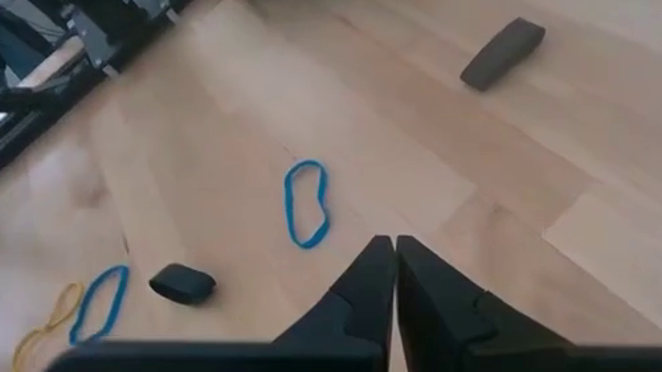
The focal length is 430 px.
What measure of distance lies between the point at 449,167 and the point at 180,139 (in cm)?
27.6

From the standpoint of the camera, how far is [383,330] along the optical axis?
62 millimetres

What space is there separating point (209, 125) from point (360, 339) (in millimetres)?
395

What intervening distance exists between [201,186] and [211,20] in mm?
250

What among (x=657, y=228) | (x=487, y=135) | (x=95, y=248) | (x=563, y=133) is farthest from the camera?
(x=95, y=248)

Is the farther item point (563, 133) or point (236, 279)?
point (236, 279)

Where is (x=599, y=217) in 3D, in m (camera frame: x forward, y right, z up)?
(0.228, 0.147, -0.017)

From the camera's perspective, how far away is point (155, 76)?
523 mm

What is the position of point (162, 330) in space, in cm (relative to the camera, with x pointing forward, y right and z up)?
(32.6, -12.6, -10.8)

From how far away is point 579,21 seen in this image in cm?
29.6

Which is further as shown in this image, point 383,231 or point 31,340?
point 31,340

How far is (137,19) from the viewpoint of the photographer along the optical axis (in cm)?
55.9

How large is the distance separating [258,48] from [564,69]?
0.297 metres

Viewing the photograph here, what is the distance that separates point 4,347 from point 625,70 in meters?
0.544

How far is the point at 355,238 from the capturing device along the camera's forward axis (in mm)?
290

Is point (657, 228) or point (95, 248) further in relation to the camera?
point (95, 248)

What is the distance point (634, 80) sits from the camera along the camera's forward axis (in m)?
0.257

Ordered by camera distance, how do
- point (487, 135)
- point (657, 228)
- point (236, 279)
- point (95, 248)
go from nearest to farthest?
1. point (657, 228)
2. point (487, 135)
3. point (236, 279)
4. point (95, 248)

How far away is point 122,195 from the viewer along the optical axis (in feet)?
1.420

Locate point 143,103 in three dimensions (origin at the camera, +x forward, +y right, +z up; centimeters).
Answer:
(50.3, -21.4, 9.4)

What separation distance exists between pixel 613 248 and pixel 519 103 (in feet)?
0.371

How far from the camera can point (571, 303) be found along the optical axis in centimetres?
21.3

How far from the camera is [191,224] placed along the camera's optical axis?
1.207ft
